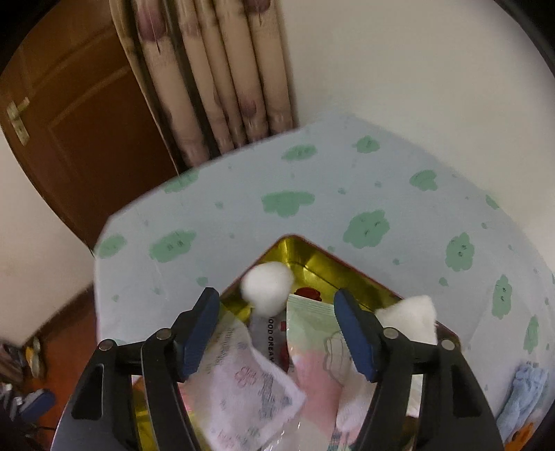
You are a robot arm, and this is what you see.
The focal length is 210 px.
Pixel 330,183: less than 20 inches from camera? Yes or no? yes
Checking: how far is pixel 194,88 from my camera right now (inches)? 18.2 inches
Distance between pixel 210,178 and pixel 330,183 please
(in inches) 7.0 inches
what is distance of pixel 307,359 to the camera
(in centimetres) 11.2 centimetres
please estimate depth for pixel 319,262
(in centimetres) 16.4 centimetres
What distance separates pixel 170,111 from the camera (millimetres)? 455 millimetres
